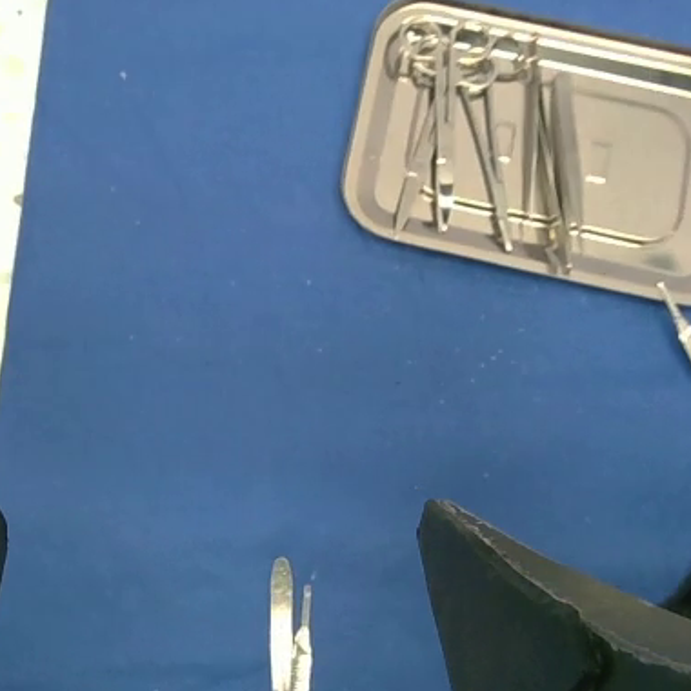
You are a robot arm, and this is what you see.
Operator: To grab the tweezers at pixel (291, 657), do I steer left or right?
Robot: Right
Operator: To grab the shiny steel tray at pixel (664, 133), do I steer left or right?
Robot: Right
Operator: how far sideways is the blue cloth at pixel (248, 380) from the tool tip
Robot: Right by 6mm
